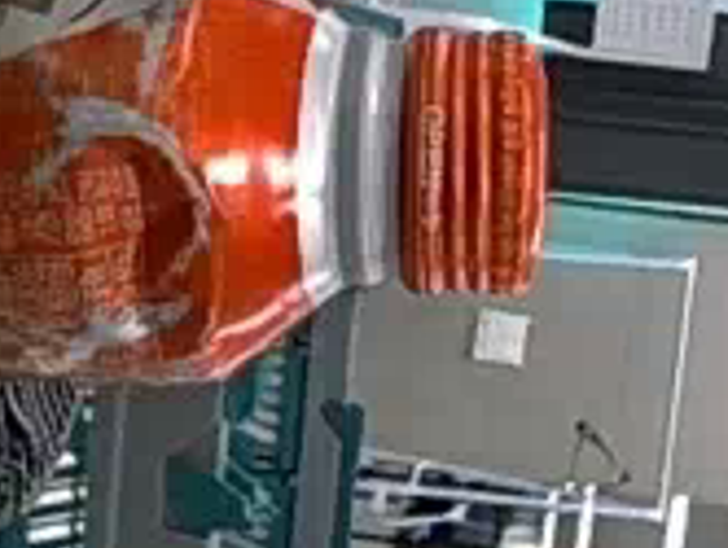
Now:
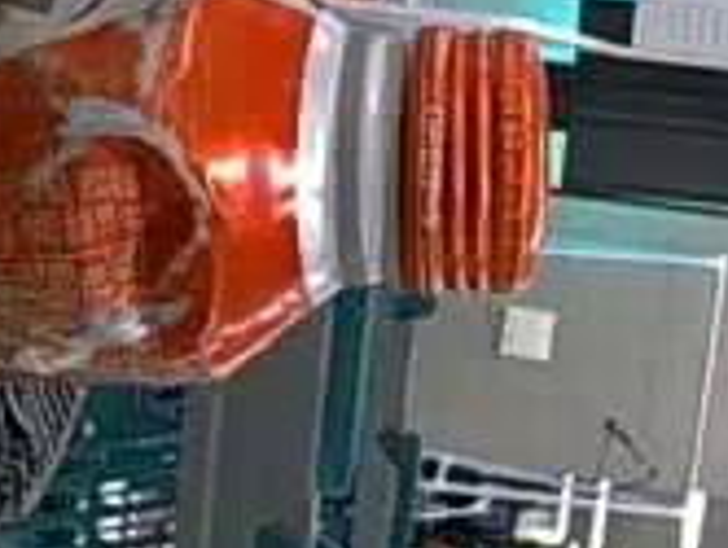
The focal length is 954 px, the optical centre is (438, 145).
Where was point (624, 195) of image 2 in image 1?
[597, 196]
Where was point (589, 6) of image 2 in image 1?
[553, 9]
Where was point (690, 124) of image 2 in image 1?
[652, 124]
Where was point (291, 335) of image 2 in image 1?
hidden
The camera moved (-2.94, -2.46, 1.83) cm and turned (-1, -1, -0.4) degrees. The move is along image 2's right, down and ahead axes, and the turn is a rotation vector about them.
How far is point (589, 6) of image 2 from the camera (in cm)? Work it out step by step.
Match in image 1: (553, 9)
Lens distortion: small
With the camera's turn undone = (553, 9) rotated by (1, 1, 0.4) degrees = (571, -7)
Disparity in x = 571 - 589 = -18 px
Pixels from centre = 571 - 438 = 133 px
Depth = (focal length * move right - pixels from centre * move ahead) / disparity = (954 * (-2.94) - 133 * 1.83) / (-18) = (-2804.76 - 243.39) / (-18) = -3048.15 / (-18) = 169.3 cm
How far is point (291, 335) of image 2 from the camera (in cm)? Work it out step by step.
Match in image 1: hidden, so can't triangulate
Depth ≈ 31.1 cm
